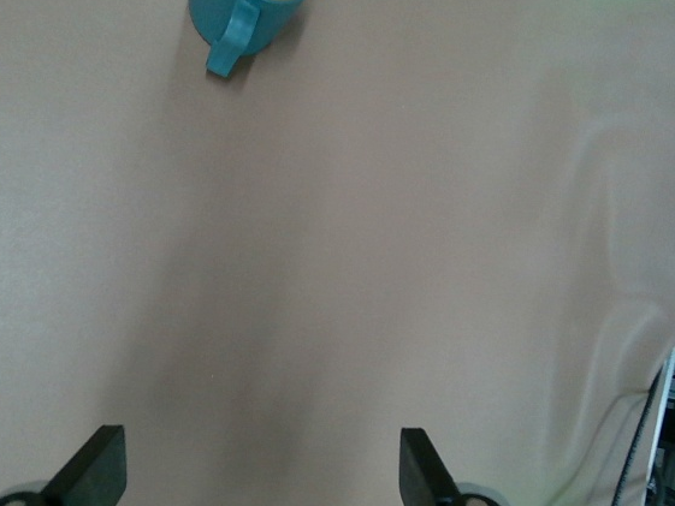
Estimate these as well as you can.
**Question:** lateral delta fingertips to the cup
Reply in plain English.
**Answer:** 26 millimeters to the left, roughly.

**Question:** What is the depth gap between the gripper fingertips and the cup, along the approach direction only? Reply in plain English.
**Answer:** 169 millimeters in the pointing direction.

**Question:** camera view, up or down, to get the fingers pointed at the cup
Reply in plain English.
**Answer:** Nudge it up.

